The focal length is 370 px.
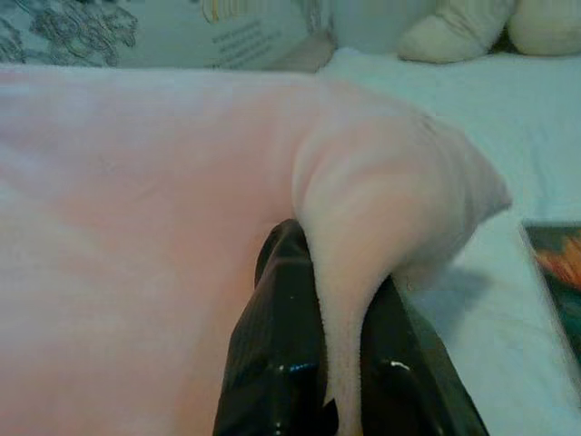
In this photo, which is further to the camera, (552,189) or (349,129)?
(552,189)

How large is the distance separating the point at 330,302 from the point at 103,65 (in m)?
0.591

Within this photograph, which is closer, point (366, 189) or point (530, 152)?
point (366, 189)

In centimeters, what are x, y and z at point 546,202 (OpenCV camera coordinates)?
(30.3, -1.4, 43.2)

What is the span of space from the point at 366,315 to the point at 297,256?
0.055 feet

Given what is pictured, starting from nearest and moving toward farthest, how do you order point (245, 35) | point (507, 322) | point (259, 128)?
point (259, 128), point (507, 322), point (245, 35)

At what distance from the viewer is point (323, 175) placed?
0.294 feet

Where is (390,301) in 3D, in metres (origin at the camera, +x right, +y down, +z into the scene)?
(0.017, 0.015, 0.062)

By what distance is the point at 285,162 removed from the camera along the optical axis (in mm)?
113

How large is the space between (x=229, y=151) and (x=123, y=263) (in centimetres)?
4.8

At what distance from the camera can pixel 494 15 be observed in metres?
0.924

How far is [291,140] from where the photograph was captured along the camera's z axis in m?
0.114

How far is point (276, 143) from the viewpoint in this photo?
11.7cm

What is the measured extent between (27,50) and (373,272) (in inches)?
21.87

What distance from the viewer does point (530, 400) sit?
0.251 metres

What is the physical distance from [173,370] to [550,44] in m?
1.118

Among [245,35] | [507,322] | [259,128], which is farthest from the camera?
[245,35]

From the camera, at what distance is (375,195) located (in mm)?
75

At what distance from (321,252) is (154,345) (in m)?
0.053

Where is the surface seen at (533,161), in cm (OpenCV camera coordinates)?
(34.4, -7.4, 51.8)

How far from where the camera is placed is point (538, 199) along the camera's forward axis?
437 millimetres

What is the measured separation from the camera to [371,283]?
63 millimetres

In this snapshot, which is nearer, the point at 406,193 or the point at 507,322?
the point at 406,193
